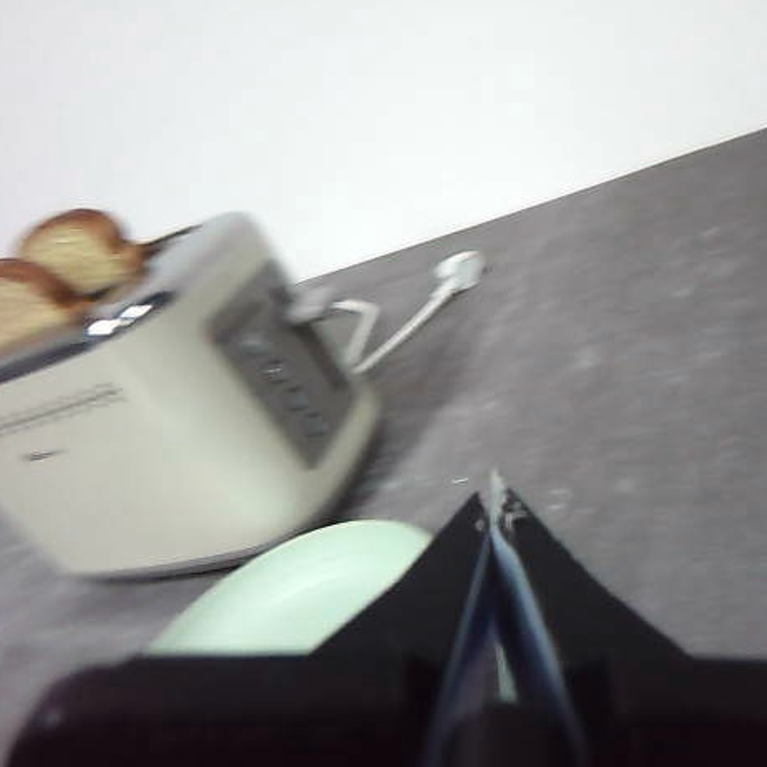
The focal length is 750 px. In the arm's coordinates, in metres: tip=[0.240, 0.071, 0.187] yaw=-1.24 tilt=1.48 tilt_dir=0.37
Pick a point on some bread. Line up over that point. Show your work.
Bread: at (80, 244)
Where the gripper would land: below the picture
Gap right in the picture ≈ -0.232 m
Gap up in the picture ≈ 0.297 m
Picture right, in the arm's axes = (cos(yaw), sin(yaw)) = (cos(-1.24), sin(-1.24)) = (0.325, -0.946)
Picture up, in the arm's axes = (-sin(yaw), cos(yaw)) = (0.946, 0.325)
Move = gap right * picture right + gap up * picture up = -0.232 * (0.325, -0.946) + 0.297 * (0.946, 0.325) = (0.206, 0.316) m
New position = tip + move = (0.240, 0.071) + (0.206, 0.316) = (0.446, 0.387) m
Distance to move = sqrt(0.206^2 + 0.316^2) = 0.377 m
Lined up to begin with (within 0.02 m)? 0.377 >= 0.02, so no
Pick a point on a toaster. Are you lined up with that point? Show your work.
Toaster: at (188, 427)
Where the gripper would land: below the picture
Gap right in the picture ≈ -0.201 m
Gap up in the picture ≈ 0.235 m
Picture right, in the arm's axes = (cos(yaw), sin(yaw)) = (cos(-1.24), sin(-1.24)) = (0.325, -0.946)
Picture up, in the arm's axes = (-sin(yaw), cos(yaw)) = (0.946, 0.325)
Move = gap right * picture right + gap up * picture up = -0.201 * (0.325, -0.946) + 0.235 * (0.946, 0.325) = (0.157, 0.267) m
New position = tip + move = (0.240, 0.071) + (0.157, 0.267) = (0.397, 0.338) m
Distance to move = sqrt(0.157^2 + 0.267^2) = 0.310 m
Lined up (within 0.02 m)? 0.310 >= 0.02, so no
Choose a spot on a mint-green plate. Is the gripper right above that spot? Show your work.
Mint-green plate: at (291, 596)
Where the gripper would land: below the picture
Gap right in the picture ≈ -0.190 m
Gap up in the picture ≈ 0.208 m
Picture right, in the arm's axes = (cos(yaw), sin(yaw)) = (cos(-1.24), sin(-1.24)) = (0.325, -0.946)
Picture up, in the arm's axes = (-sin(yaw), cos(yaw)) = (0.946, 0.325)
Move = gap right * picture right + gap up * picture up = -0.190 * (0.325, -0.946) + 0.208 * (0.946, 0.325) = (0.135, 0.247) m
New position = tip + move = (0.240, 0.071) + (0.135, 0.247) = (0.375, 0.318) m
Distance to move = sqrt(0.135^2 + 0.247^2) = 0.281 m
Lined up (within 0.02 m)? 0.281 >= 0.02, so no
